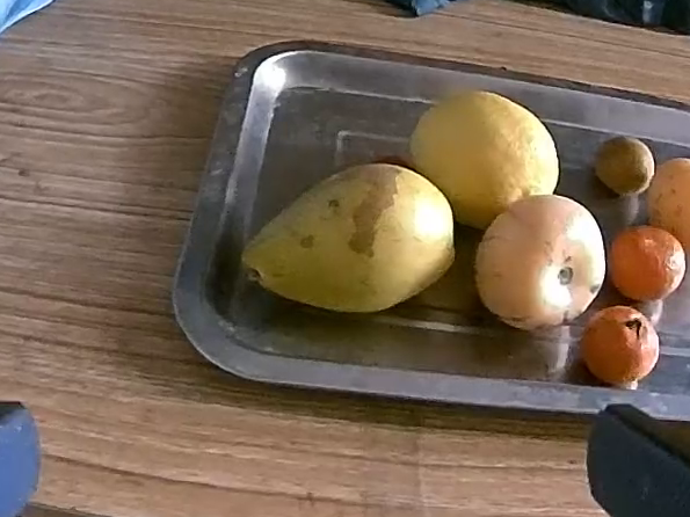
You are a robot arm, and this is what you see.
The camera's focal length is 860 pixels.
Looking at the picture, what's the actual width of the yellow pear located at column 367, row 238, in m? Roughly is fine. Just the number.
0.07
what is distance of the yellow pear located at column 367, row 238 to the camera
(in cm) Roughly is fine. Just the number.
29
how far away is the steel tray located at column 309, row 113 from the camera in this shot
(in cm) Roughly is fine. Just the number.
41
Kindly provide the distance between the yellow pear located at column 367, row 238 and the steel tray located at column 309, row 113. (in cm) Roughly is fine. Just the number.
13
